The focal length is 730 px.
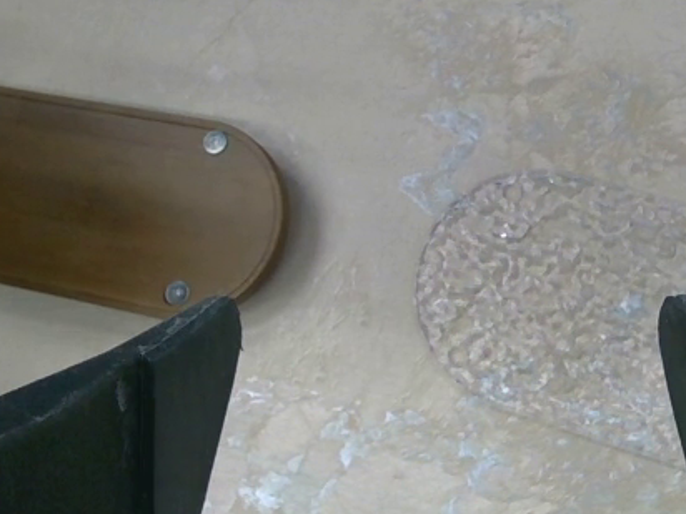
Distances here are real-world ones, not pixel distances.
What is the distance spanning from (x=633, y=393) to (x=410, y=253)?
0.413 feet

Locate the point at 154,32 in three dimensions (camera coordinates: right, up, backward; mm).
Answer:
(-105, 128, -426)

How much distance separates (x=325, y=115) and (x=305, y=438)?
16.5 centimetres

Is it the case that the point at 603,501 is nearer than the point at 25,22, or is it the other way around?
the point at 603,501

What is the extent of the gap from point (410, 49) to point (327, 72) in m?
0.047

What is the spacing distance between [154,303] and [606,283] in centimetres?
21.7

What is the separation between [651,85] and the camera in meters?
0.345

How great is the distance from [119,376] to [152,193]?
0.281m

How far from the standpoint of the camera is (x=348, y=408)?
0.354m

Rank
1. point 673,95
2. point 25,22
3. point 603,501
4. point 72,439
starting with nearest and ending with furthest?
point 72,439
point 603,501
point 673,95
point 25,22

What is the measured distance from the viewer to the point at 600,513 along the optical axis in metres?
0.315

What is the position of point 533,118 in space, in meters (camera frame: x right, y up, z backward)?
(0.097, 0.071, -0.358)

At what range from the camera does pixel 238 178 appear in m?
0.364

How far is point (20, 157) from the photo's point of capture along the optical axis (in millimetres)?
399

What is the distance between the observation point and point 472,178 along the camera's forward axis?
360mm

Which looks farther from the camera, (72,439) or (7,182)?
(7,182)

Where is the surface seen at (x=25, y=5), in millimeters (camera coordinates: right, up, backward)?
(-184, 148, -452)

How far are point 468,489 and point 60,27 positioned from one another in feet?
1.131

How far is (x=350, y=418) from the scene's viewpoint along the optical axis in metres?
0.353

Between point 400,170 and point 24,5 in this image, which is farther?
point 24,5

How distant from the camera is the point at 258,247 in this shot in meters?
0.354

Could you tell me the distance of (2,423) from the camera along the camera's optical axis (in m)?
0.090

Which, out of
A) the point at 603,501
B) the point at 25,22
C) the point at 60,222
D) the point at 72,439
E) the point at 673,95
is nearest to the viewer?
the point at 72,439
